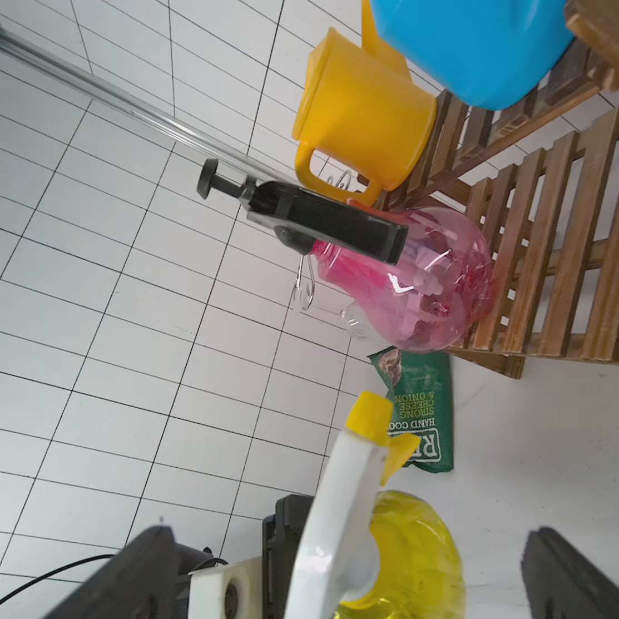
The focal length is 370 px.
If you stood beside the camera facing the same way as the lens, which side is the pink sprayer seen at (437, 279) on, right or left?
right
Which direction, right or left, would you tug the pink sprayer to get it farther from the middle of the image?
right
